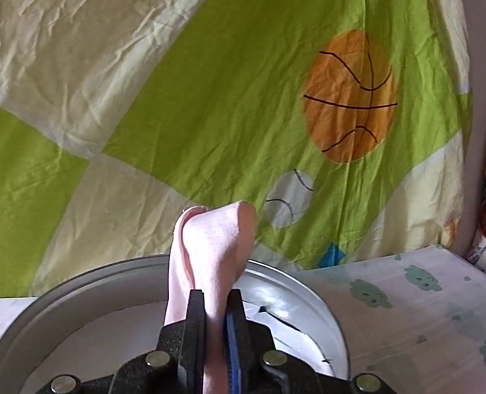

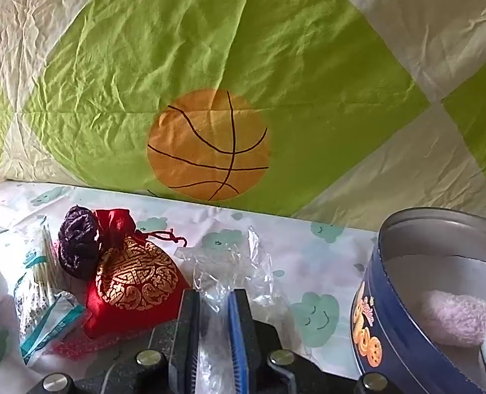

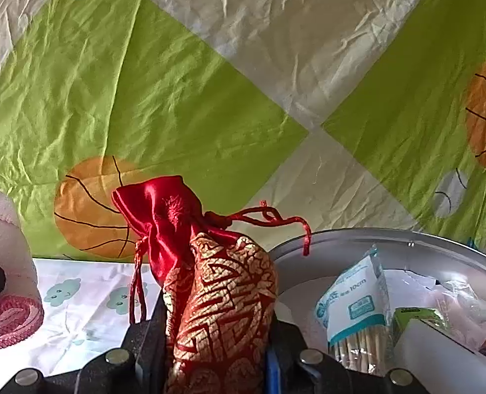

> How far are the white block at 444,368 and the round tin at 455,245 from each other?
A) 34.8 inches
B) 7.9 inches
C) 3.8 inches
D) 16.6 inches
B)
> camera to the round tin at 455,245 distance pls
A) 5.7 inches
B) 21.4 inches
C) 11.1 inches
C)
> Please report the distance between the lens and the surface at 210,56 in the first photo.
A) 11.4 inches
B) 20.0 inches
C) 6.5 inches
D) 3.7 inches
A)
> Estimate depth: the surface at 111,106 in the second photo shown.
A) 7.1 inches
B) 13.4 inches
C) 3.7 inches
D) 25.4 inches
B)
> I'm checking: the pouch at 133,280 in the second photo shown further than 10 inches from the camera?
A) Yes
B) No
B)
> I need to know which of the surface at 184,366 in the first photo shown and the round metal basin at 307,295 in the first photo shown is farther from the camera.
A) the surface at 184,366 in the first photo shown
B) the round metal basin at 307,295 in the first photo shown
B)
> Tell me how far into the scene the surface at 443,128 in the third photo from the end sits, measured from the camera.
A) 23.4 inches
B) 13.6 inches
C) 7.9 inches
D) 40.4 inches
B)
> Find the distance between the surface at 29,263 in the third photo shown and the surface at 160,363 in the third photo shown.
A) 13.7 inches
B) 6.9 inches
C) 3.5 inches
B)
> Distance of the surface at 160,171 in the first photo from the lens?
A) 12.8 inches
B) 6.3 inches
A)
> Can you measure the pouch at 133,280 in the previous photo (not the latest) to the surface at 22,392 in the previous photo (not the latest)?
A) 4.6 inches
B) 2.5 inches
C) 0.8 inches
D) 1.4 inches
A)
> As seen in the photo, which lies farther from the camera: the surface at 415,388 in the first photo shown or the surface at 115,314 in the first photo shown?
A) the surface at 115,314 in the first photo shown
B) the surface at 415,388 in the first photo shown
A)
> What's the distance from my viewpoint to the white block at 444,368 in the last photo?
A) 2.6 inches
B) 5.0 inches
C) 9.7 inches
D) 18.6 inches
B)
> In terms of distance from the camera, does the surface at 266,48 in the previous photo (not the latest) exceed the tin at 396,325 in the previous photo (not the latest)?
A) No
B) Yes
B)
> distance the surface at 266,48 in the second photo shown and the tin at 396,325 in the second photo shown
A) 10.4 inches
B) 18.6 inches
A)
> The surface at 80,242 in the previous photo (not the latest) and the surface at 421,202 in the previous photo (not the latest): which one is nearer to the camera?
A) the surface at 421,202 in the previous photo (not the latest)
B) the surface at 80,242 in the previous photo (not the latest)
B)
